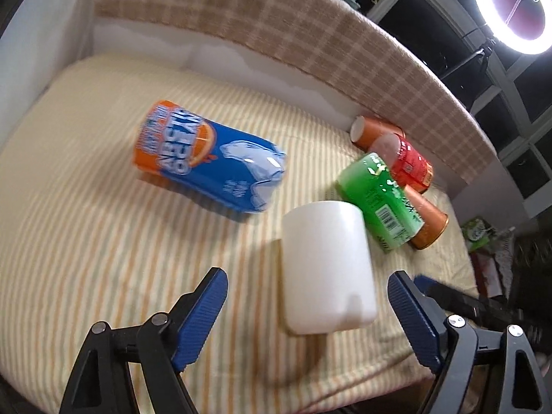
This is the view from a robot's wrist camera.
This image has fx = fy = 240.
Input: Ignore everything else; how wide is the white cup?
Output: 2.7 inches
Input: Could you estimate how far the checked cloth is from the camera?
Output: 10.8 inches
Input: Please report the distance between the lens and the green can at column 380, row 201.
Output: 10.7 inches
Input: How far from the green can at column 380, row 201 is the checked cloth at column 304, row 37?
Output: 10.1 inches
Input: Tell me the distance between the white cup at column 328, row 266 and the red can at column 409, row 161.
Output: 9.6 inches
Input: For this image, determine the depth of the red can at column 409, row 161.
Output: 12.6 inches
